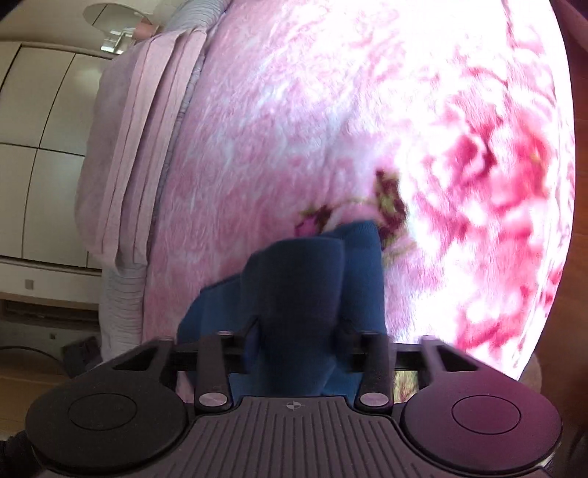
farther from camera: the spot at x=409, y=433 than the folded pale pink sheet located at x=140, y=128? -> no
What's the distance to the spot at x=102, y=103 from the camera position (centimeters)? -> 52.8 centimeters
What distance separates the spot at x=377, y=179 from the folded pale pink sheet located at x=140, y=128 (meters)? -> 0.634 meters
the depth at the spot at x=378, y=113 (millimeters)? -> 208 millimeters
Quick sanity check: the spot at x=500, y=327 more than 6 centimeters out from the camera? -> yes
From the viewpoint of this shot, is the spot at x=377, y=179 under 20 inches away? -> yes
